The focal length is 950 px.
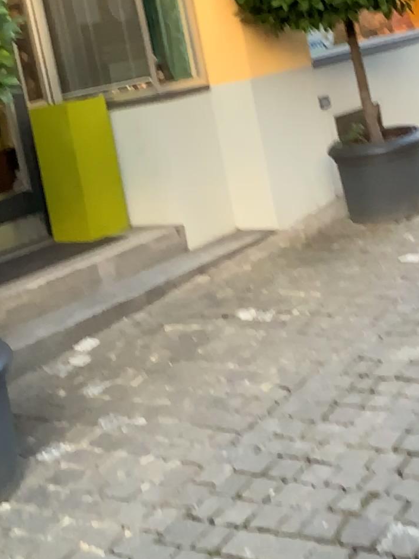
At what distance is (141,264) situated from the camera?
196 inches

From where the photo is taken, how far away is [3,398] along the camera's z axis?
10.1ft

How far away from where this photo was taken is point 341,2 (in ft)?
15.4

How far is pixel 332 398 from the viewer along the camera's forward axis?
3.28 m

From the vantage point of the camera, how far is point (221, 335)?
408cm

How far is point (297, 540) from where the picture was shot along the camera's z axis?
8.28 ft
